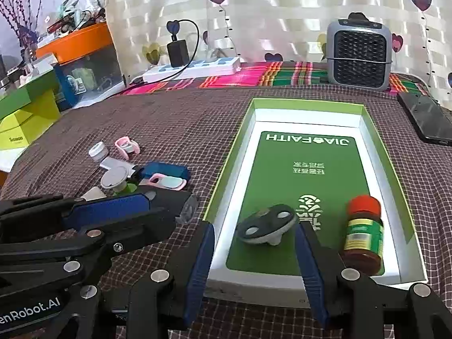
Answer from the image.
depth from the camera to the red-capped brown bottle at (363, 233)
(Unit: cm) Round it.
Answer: The red-capped brown bottle at (363, 233) is at a depth of 14 centimetres.
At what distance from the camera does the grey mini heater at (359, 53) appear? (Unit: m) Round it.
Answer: The distance between the lens and the grey mini heater at (359, 53) is 0.36 metres.
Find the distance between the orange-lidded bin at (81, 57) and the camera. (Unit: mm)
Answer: The range from the camera to the orange-lidded bin at (81, 57) is 518 millimetres.
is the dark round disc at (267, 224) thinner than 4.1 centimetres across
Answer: Yes.
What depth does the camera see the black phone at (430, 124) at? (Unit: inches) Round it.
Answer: The z-distance from the camera to the black phone at (430, 124) is 11 inches.
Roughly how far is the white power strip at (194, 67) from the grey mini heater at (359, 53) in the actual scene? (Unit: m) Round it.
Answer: The white power strip at (194, 67) and the grey mini heater at (359, 53) are 0.37 metres apart.
